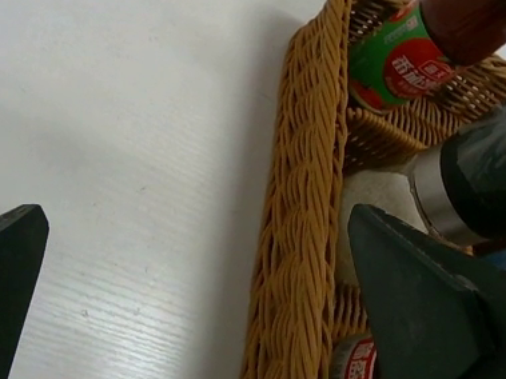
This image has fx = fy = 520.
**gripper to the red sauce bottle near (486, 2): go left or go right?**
right

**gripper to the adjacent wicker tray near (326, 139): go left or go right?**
right

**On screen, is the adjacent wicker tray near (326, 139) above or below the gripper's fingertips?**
above

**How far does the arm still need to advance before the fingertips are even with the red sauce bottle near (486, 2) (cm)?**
15.3 centimetres

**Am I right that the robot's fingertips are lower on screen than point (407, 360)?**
no

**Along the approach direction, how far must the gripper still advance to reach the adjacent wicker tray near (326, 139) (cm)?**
9.1 centimetres

